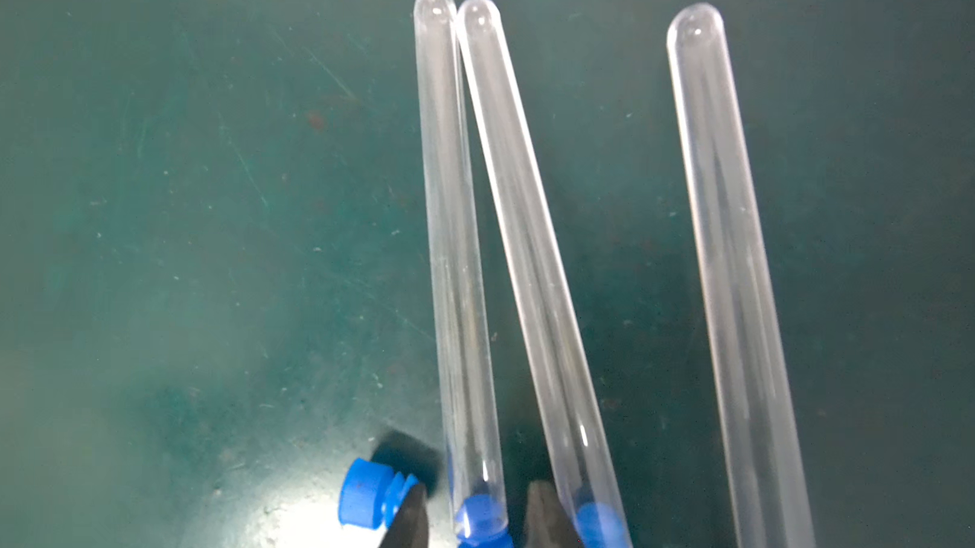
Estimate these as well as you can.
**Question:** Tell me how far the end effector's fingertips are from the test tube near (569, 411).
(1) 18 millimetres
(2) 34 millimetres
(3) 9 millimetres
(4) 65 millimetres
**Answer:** (2) 34 millimetres

